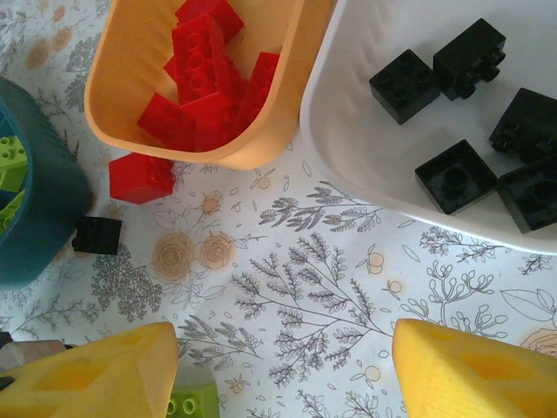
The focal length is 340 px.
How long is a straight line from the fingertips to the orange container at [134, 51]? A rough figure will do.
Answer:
I'd put it at 28 centimetres.
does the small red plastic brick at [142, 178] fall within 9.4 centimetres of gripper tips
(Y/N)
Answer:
N.
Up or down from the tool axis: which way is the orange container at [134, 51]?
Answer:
Go up.
